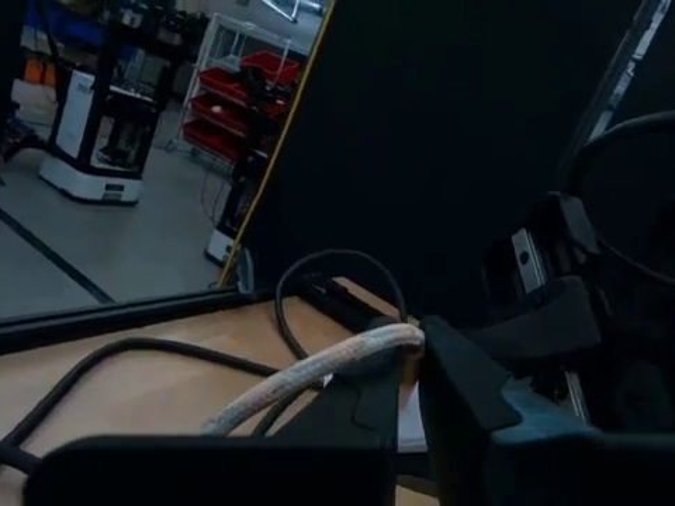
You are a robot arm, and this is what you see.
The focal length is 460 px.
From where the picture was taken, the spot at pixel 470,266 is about 1.0 m away.
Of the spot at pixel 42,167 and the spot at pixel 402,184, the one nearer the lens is the spot at pixel 402,184.
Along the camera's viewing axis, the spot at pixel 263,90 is 2.5 m out.
